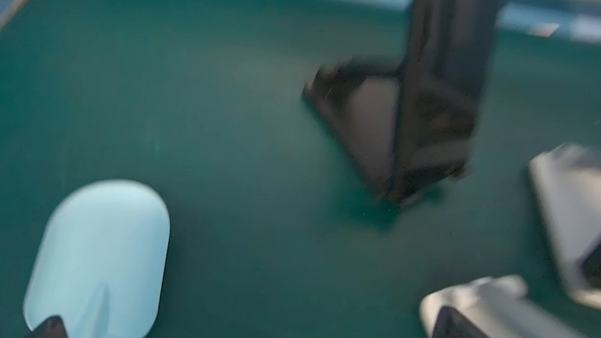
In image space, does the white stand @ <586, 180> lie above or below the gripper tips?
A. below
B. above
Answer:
B
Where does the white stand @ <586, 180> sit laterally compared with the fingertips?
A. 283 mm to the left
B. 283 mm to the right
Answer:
B
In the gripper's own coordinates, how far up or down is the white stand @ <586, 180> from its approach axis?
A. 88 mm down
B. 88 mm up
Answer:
A
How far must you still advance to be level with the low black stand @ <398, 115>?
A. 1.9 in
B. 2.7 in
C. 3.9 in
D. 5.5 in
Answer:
D
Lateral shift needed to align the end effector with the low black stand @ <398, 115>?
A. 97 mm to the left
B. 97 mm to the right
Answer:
B
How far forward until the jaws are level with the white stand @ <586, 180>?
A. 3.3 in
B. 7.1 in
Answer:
B
